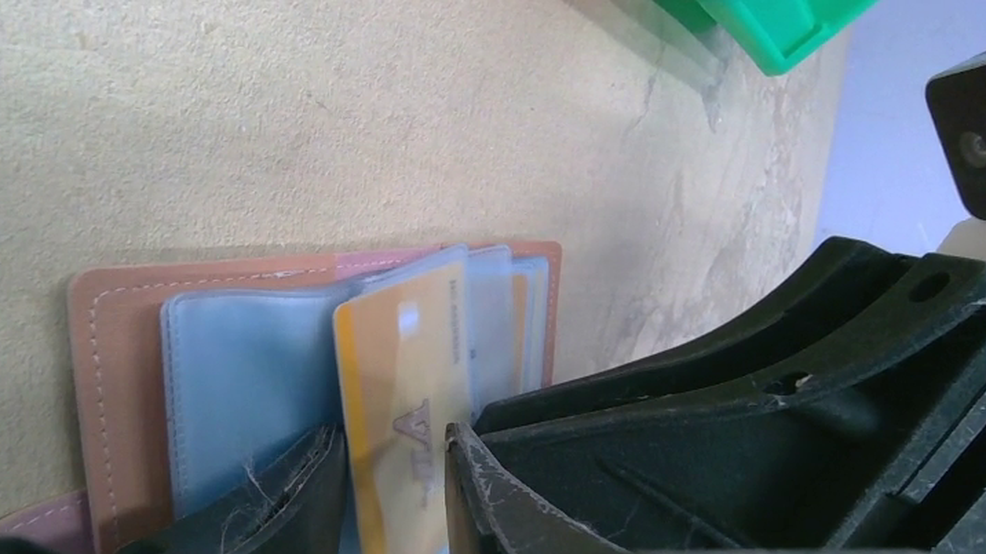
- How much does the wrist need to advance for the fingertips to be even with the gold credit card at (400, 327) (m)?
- Approx. 0.023 m
